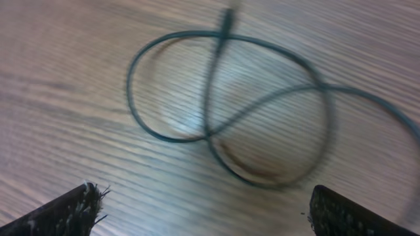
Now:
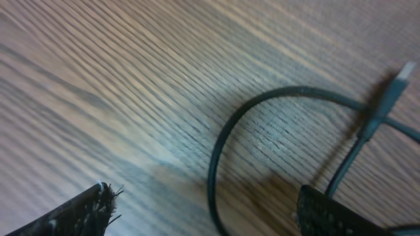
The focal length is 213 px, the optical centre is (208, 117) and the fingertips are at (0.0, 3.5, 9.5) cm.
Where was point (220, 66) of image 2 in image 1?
[131, 37]
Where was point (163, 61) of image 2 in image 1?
[94, 47]
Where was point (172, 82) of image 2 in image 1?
[105, 58]
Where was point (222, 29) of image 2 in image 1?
[124, 12]
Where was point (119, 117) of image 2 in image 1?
[80, 91]
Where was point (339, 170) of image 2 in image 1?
[211, 76]
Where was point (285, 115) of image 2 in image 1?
[178, 55]
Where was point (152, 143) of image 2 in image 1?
[105, 100]
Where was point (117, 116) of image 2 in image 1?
[79, 90]
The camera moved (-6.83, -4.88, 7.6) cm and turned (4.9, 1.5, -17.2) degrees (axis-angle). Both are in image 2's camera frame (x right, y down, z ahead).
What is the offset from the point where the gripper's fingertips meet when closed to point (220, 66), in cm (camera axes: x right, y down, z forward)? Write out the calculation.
Match in image 1: (131, 37)
Lens distortion: small
With the camera's turn undone = (131, 37) rotated by (-4.9, -1.5, 17.2) degrees = (151, 37)
Parallax in x = 151 - 220 = -69 px
Pixels from centre = 151 - 208 = -57 px
Depth = (focal length * move right - pixels from centre * move ahead) / parallax = (213 * (-6.83) - (-57) * 7.6) / (-69) = (-1454.79 - (-433.2)) / (-69) = -1021.59 / (-69) = 14.8 cm
Right of the camera = (x - centre x) * depth / focal length = (220 - 208) * 14.8 / 213 = 0.8 cm
Down from the camera = (y - centre y) * depth / focal length = (66 - 117) * 14.8 / 213 = -3.5 cm
From the fingertips = (right, down, depth) - fingertips = (0.8, -3.5, 14.8) - (0.0, 3.5, 9.5) = (0.8, -7.0, 5.3) cm
Would the fingertips close on that exact spot? no
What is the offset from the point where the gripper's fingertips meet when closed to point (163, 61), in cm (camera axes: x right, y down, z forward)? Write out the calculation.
Match in image 1: (94, 47)
Lens distortion: small
With the camera's turn undone = (94, 47) rotated by (-4.9, -1.5, 17.2) degrees = (113, 35)
Parallax in x = 113 - 163 = -50 px
Pixels from centre = 113 - 208 = -95 px
Depth = (focal length * move right - pixels from centre * move ahead) / parallax = (213 * (-6.83) - (-95) * 7.6) / (-50) = (-1454.79 - (-722)) / (-50) = -732.79 / (-50) = 14.7 cm
Right of the camera = (x - centre x) * depth / focal length = (163 - 208) * 14.7 / 213 = -3.1 cm
Down from the camera = (y - centre y) * depth / focal length = (61 - 117) * 14.7 / 213 = -3.9 cm
From the fingertips = (right, down, depth) - fingertips = (-3.1, -3.9, 14.7) - (0.0, 3.5, 9.5) = (-3.1, -7.4, 5.2) cm
Would the fingertips close on that exact spot? no
